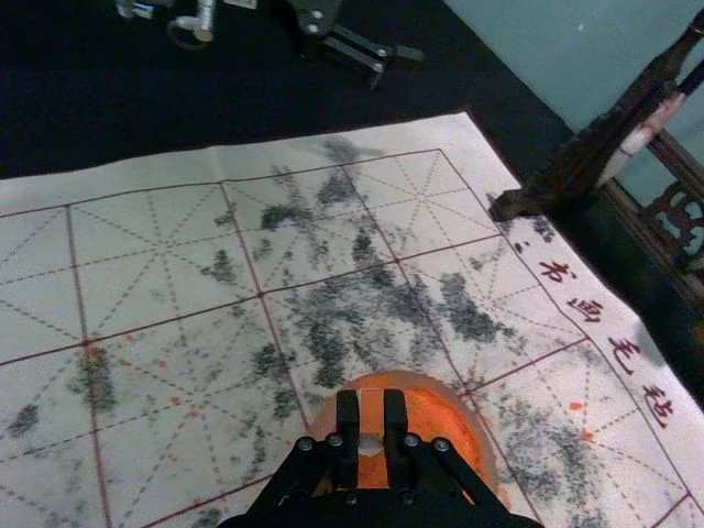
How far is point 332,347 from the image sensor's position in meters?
0.262

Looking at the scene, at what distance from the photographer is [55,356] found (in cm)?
22.9

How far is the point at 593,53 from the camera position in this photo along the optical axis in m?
0.417

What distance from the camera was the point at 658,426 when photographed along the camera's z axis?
268mm

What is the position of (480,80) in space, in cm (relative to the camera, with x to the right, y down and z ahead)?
(14.3, -20.1, 47.1)

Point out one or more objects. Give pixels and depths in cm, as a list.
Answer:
- small orange-ended block (373, 413): 15.2 cm

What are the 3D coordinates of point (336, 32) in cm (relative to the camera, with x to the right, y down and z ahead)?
(-0.8, -13.3, 24.7)

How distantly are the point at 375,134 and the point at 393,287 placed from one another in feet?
0.521

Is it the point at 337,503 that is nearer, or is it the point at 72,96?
the point at 337,503

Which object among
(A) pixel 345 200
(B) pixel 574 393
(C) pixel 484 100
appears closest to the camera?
(B) pixel 574 393

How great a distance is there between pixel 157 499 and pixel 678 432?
30.5cm

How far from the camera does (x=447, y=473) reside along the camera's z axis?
0.124 meters

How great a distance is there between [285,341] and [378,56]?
177 millimetres

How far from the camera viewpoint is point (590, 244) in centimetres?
35.5

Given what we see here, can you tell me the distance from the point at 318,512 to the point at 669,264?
0.928 feet

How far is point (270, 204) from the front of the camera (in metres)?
0.317

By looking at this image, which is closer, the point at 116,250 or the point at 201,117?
the point at 116,250

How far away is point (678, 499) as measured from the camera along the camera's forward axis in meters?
0.245
